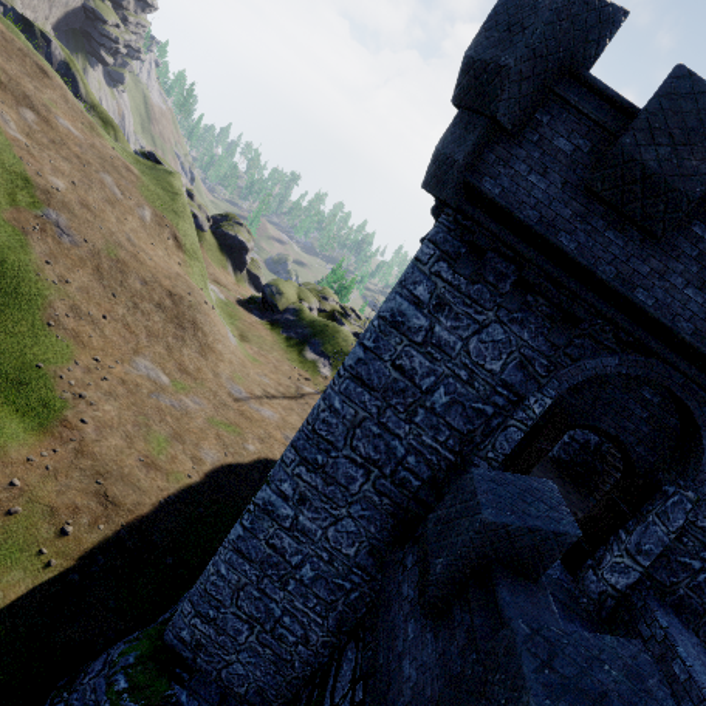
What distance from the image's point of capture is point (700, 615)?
8.14 m

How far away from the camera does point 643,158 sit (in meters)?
6.81

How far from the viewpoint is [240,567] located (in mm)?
11065

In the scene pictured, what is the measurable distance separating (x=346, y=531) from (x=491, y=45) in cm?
895

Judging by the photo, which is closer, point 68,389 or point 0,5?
point 68,389

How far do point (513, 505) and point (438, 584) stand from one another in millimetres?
1465

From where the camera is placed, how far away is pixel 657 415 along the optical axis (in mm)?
9037

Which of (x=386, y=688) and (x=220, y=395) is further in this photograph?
(x=220, y=395)

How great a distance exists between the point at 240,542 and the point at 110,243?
2506 centimetres

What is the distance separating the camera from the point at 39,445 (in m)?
18.6

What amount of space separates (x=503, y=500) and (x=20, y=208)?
98.8 feet

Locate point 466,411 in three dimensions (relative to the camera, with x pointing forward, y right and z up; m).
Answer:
(9.02, 2.15, -1.11)

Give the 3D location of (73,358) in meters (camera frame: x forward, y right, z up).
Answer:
(23.51, -12.25, -0.39)

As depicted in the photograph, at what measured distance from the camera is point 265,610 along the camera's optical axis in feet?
36.2

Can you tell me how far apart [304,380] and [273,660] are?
88.9 feet

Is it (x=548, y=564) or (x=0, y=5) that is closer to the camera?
(x=548, y=564)

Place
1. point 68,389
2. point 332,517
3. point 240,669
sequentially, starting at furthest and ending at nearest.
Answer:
1. point 68,389
2. point 240,669
3. point 332,517

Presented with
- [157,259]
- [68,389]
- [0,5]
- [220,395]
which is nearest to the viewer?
[68,389]

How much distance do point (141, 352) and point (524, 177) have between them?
2331 cm

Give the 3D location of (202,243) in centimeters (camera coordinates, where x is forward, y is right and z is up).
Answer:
(5842, -1635, 1173)

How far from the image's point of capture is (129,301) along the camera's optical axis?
2861 centimetres

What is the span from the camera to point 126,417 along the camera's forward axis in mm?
21912

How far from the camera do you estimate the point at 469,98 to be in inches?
317
